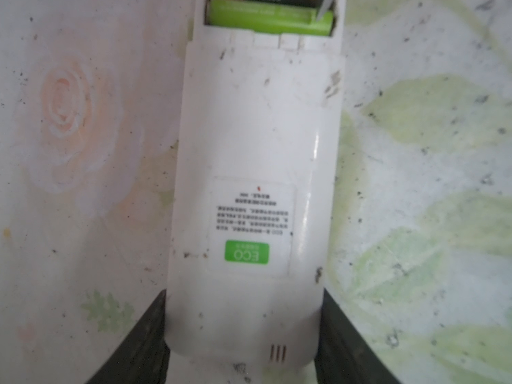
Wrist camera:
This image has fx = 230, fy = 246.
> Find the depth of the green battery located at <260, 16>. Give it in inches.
approx. 3 inches
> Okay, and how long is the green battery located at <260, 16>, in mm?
approx. 42 millimeters
